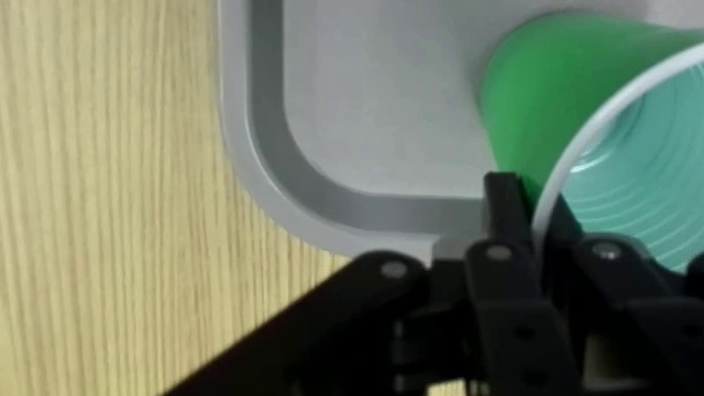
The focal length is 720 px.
**Question:** Answer this for the image: the point at x=652, y=158 closer to the camera than the point at x=153, y=275? Write 1 for yes and 0 for no.
**Answer:** 1

**Question:** So how far away from us is the point at x=324, y=253 in this picture?
**Answer:** 287 mm

**Question:** From where this photo was taken, how far away is the point at x=404, y=334?
**Answer:** 119 mm

**Question:** What is the depth value of the point at x=621, y=261?
**Answer:** 124 mm

**Question:** What's the distance to the point at x=240, y=207 from the camera position?
**Answer:** 281 mm

**Question:** Compute the depth of the point at x=210, y=305 in camera coordinates.
**Answer:** 299 mm

**Question:** Estimate the distance that separates the point at x=652, y=158 and the point at x=240, y=207.
**Answer:** 150 mm

